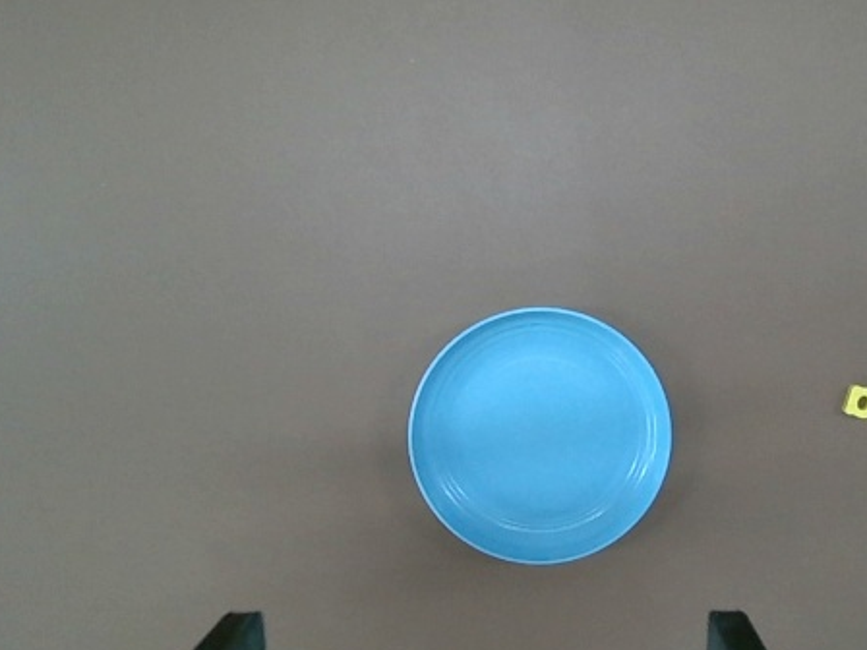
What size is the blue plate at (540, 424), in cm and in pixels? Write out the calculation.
Physical size ~ 19.6 cm
Opposite edges: (409, 436), (670, 436)
Apparent size = 670 - 409 = 261 px
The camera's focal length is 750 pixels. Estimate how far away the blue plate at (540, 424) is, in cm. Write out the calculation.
Depth = focal length * physical size / apparent size = 750 * 19.6 / 261 = 56.3 cm
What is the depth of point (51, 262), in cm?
56.2
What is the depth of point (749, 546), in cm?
60.3
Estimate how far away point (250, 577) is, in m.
0.595
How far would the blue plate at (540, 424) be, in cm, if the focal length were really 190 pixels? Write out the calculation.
Depth = focal length * physical size / apparent size = 190 * 19.6 / 261 = 14.3 cm
